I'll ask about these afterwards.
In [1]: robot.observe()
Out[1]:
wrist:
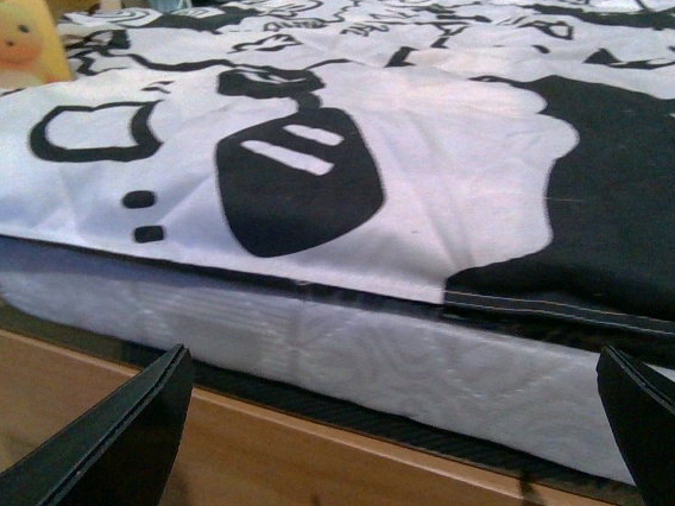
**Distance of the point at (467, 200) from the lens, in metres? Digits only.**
0.173

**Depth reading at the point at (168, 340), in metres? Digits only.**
0.221

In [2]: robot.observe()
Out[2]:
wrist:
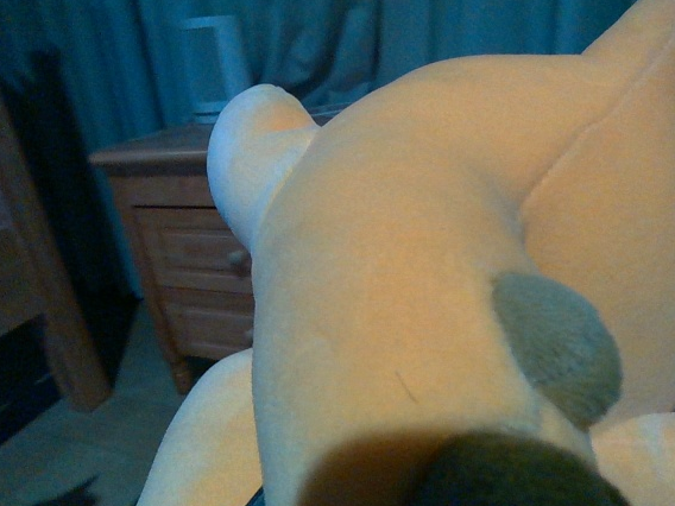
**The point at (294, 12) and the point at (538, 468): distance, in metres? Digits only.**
0.995

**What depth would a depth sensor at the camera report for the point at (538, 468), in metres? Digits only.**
0.082

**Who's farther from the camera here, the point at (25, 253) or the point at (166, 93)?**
point at (166, 93)

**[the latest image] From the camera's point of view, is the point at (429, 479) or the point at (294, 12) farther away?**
point at (294, 12)

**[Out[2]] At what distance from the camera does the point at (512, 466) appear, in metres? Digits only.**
0.080

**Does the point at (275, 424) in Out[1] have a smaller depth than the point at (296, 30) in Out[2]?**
Yes.

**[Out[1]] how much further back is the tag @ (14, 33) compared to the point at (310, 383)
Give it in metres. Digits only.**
0.098

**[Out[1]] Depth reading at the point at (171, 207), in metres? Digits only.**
0.197

